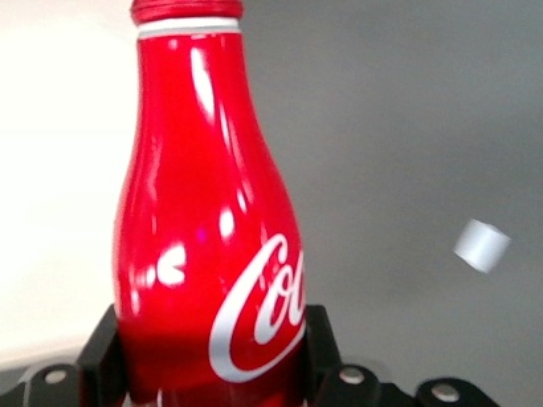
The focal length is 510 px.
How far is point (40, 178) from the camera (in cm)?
32.6
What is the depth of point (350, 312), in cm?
34.7
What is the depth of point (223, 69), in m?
0.121
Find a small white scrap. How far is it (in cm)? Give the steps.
Location: (482, 245)
Endpoints: (470, 264), (492, 227)
Apparent size = √((492 − 470)² + (264 − 227)²) = 43 px
Real size ≈ 2.9 cm
Depth = focal length × real size / apparent size = 510 × 2.9 / 43 = 34.4 cm
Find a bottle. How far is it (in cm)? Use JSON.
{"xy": [208, 260], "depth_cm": 11.4}
